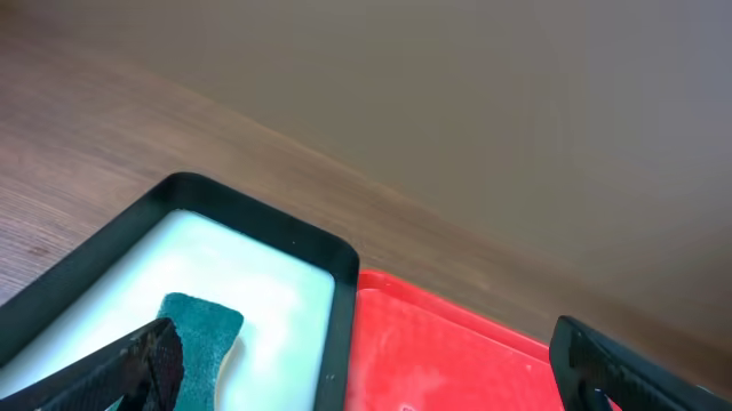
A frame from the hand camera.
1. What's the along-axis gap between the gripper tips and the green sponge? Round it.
Around 11 centimetres to go.
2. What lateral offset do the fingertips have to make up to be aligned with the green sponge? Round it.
Looks like 10 centimetres to the left.
